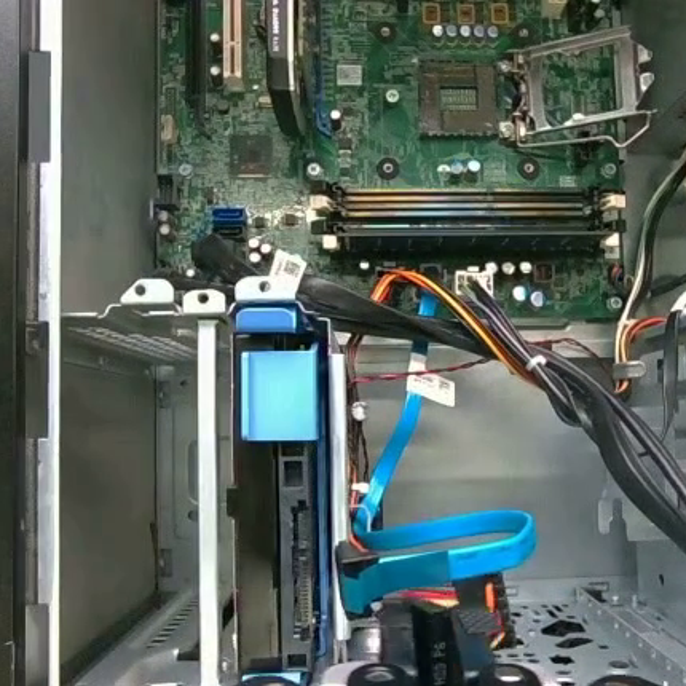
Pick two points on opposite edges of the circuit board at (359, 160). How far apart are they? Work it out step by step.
True size ≈ 24.2 cm
Edge pixels: (160, 159), (620, 162)
Apparent size = √((620 − 160)² + (162 − 159)²) = 460 px
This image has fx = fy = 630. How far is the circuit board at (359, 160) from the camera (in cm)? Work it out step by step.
Depth = focal length × true size / apparent size = 630 × 24.2 / 460 = 33.1 cm
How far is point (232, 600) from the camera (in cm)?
18.6
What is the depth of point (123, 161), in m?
0.276
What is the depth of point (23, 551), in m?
0.165
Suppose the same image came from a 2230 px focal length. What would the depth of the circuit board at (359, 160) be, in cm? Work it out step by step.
Depth = focal length × true size / apparent size = 2230 × 24.2 / 460 = 117.3 cm
